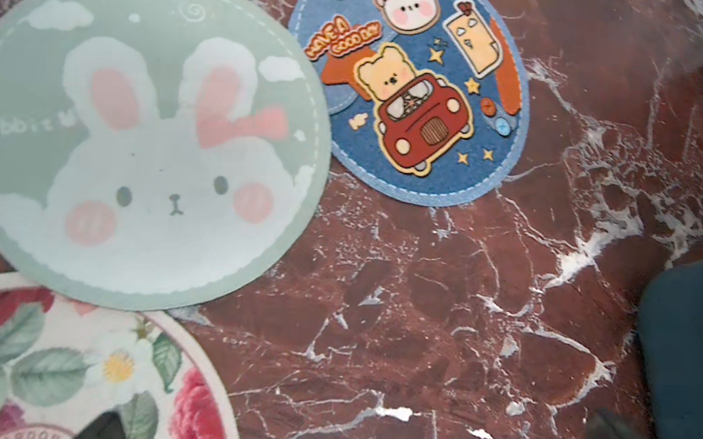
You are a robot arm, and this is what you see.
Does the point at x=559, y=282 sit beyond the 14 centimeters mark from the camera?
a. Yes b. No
a
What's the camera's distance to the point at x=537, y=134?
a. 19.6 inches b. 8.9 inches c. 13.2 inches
c
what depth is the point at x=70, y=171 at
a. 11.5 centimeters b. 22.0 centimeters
b
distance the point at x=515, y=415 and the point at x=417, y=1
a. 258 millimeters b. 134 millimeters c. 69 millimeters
a
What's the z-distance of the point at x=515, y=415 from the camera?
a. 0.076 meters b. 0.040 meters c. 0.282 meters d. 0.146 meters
c
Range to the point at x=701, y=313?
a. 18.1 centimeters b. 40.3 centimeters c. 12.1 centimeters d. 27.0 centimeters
d
